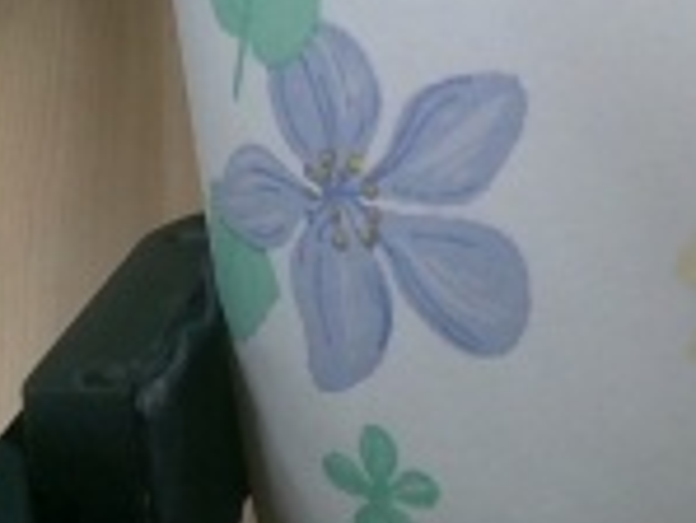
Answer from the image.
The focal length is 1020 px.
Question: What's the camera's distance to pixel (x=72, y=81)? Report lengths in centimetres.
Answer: 28.5 centimetres

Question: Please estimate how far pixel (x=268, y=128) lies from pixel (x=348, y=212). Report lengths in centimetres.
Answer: 0.8 centimetres

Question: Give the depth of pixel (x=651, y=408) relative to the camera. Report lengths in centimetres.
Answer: 6.4 centimetres

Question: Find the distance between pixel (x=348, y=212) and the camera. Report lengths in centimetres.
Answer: 6.5 centimetres

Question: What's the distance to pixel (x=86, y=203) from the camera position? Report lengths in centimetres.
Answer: 25.9 centimetres

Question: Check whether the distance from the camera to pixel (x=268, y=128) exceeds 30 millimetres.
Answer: yes

